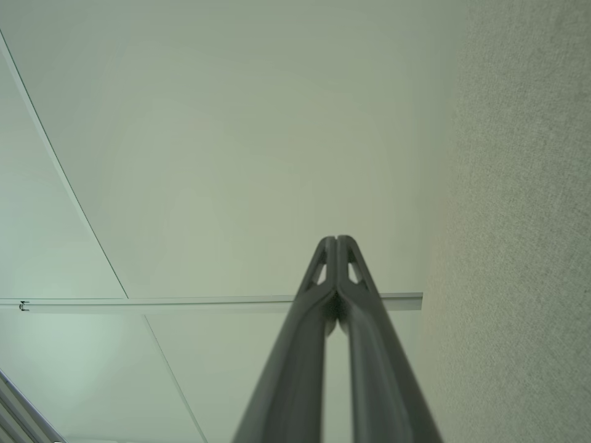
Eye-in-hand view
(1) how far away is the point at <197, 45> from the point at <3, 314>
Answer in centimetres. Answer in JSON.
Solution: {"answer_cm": 109.4}
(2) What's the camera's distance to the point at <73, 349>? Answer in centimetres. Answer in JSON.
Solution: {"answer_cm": 110.2}
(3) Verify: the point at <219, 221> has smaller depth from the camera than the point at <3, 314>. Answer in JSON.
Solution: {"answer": true}
